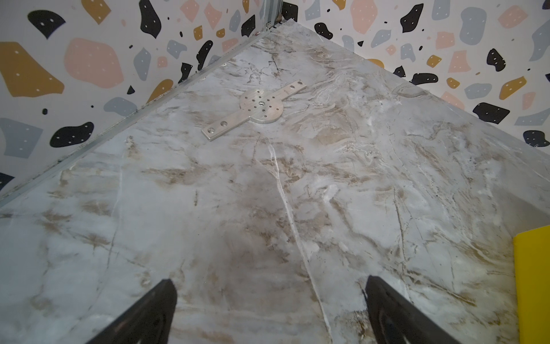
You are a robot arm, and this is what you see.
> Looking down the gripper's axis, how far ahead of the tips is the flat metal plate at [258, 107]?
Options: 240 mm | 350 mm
240 mm
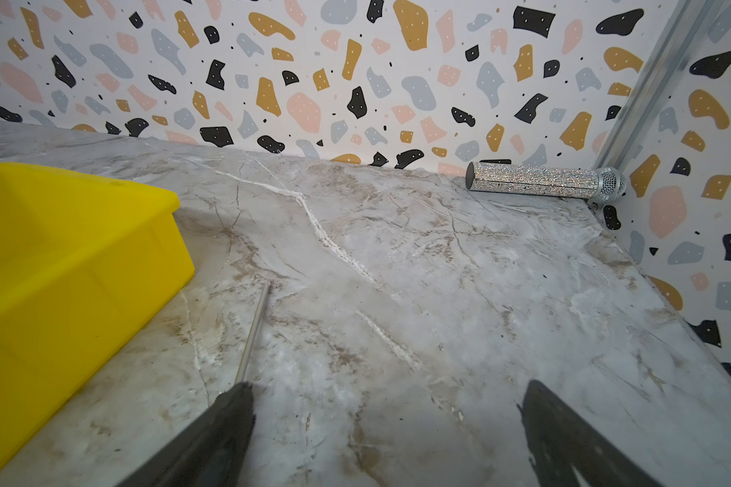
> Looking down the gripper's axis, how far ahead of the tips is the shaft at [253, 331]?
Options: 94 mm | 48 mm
94 mm
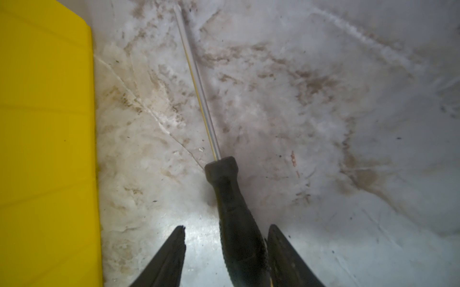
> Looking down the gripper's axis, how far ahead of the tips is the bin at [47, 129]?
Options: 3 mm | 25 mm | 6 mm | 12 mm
25 mm
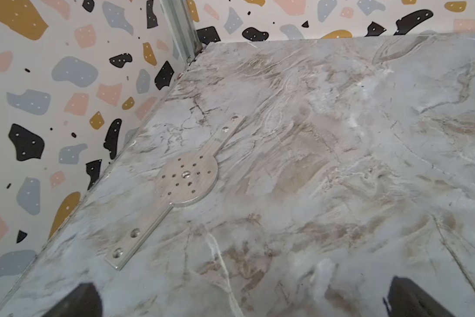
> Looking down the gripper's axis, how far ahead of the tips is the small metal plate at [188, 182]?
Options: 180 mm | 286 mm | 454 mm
180 mm
